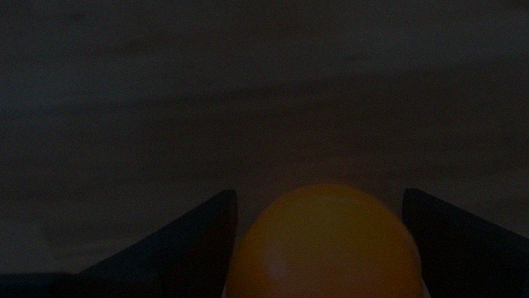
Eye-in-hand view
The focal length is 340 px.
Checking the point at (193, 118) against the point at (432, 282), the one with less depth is the point at (432, 282).
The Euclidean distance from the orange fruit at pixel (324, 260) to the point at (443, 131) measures 2.3 inches.
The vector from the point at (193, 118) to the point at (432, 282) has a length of 3.3 inches.
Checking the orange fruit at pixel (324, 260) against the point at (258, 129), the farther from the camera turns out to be the point at (258, 129).
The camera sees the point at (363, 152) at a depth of 4.1 inches.
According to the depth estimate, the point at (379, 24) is 3.7 inches from the camera.
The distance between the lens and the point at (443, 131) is 4.0 inches.
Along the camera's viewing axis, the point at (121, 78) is 4.1 inches out.
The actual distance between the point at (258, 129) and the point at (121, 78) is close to 1.7 inches.
